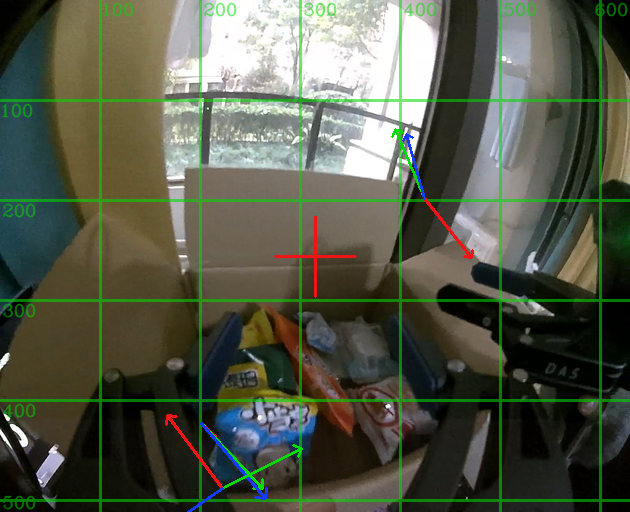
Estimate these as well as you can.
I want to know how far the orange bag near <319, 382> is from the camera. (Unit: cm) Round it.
Maybe 21cm.
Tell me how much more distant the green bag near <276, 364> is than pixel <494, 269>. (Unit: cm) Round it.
The green bag near <276, 364> is 5cm farther back.
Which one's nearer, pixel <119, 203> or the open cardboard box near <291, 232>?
Pretty sure it's pixel <119, 203>.
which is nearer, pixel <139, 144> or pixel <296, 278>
Pixel <139, 144>, by the look of it.
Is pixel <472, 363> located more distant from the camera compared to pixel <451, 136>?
No
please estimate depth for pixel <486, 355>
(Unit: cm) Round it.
Somewhere near 19cm.
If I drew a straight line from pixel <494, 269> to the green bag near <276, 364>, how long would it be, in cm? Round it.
About 22cm, straight-line.
